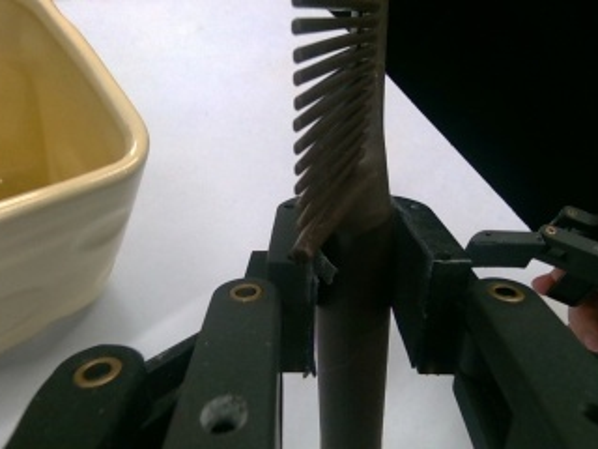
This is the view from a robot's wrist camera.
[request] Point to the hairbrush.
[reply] column 352, row 178
